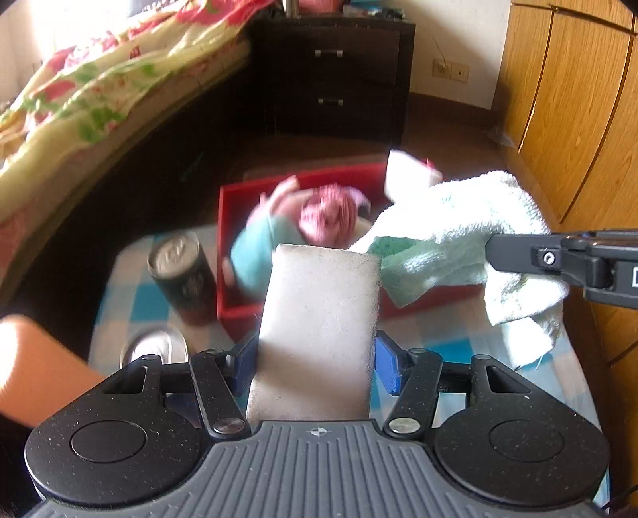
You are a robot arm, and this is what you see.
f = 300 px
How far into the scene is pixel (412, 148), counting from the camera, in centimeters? About 101.1cm.
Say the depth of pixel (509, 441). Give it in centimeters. About 4.9cm.
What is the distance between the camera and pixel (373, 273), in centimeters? About 14.7cm.
